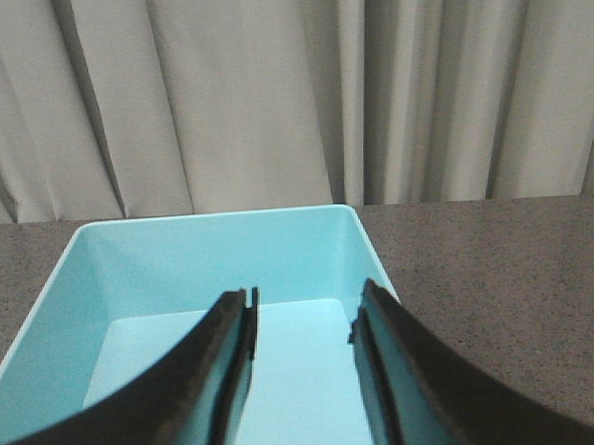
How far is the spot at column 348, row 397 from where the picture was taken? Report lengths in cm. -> Its depth is about 38.2 cm.
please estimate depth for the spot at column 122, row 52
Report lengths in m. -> Depth: 0.538 m.
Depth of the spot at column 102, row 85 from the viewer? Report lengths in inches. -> Estimated at 21.7 in.
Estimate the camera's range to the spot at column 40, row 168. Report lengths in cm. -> Maybe 62.2 cm.
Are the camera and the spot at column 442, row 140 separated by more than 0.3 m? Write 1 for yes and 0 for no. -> 1
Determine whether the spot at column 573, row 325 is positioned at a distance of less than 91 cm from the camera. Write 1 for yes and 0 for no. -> 1
